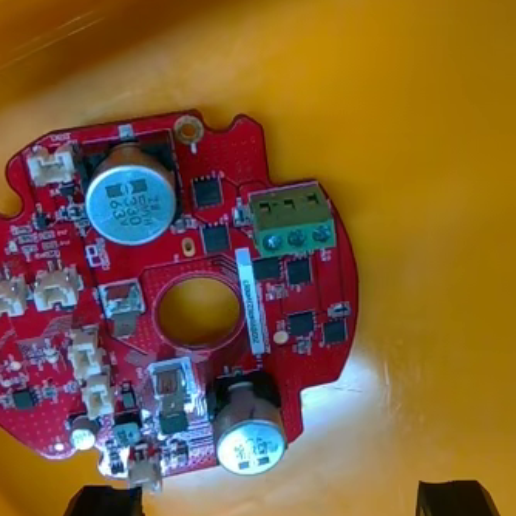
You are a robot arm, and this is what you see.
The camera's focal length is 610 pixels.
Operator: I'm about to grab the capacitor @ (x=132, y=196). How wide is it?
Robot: Looks like 1.6 cm.
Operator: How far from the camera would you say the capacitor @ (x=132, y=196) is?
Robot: 10.9 cm from the camera.
